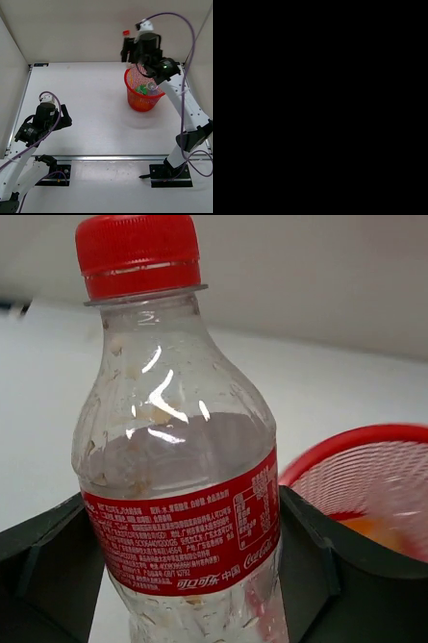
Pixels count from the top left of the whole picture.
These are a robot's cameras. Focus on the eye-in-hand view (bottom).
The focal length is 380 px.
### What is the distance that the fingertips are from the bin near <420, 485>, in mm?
About 314 millimetres

